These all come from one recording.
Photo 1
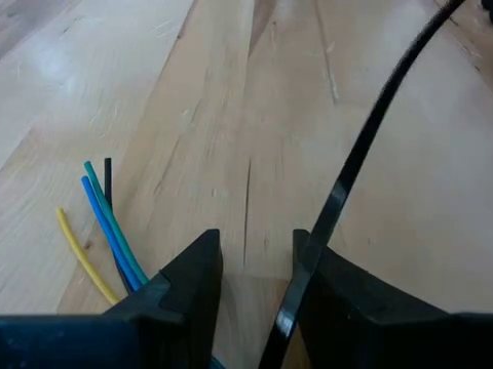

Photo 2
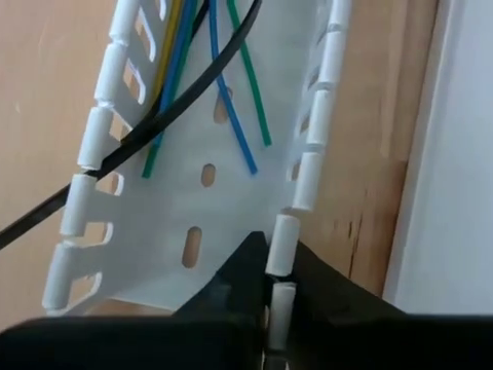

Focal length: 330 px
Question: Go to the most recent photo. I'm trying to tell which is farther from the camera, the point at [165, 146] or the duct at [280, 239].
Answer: point at [165, 146]

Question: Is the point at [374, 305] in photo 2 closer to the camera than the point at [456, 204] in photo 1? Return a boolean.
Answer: True

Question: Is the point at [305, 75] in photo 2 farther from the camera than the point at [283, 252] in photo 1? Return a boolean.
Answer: True

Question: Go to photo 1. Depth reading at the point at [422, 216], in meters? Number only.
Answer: 0.097

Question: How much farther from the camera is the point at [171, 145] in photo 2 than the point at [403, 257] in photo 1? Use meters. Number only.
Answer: 0.028

